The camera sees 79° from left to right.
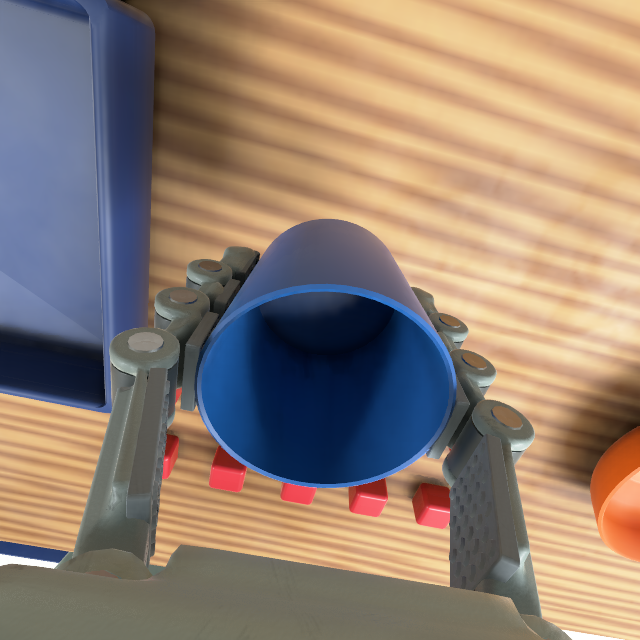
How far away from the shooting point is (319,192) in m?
0.225

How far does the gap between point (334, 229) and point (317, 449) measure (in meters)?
0.074

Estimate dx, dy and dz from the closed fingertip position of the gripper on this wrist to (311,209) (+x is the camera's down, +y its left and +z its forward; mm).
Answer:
(-62, 7, 81)

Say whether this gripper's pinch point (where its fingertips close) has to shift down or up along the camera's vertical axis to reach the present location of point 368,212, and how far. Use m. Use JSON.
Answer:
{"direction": "up", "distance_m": 0.060}

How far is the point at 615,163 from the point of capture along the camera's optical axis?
0.699 ft

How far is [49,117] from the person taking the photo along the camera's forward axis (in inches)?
8.06

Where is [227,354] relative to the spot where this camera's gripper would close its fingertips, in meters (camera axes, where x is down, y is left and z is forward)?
(0.014, 0.031, -0.028)

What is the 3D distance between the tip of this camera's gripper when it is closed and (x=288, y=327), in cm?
2.2

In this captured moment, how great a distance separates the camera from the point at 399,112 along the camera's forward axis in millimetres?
204

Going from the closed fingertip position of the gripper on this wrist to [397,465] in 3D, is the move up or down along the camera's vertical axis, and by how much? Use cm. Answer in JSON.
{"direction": "down", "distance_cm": 4.6}

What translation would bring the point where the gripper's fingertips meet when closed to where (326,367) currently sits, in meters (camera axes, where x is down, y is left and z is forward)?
(0.024, -0.001, 0.014)

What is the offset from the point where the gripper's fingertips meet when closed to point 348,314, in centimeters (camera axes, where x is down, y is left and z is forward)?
(0.1, -1.0, 1.0)

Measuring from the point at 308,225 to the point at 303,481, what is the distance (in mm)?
86

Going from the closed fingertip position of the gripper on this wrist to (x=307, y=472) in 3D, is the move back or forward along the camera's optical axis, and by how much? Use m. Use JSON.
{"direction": "back", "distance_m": 0.029}

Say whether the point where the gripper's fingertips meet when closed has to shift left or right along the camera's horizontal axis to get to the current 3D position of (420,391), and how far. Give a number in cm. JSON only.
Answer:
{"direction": "right", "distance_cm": 2.9}

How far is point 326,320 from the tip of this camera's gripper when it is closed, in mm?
13

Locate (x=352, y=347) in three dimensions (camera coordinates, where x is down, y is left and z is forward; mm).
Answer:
(12, -14, 168)

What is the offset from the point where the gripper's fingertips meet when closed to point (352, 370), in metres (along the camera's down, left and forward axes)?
(0.024, -0.011, 0.009)

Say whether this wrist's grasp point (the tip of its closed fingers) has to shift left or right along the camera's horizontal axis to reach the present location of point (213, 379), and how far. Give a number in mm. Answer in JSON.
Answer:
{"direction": "left", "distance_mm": 32}

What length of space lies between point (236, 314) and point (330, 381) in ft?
0.248
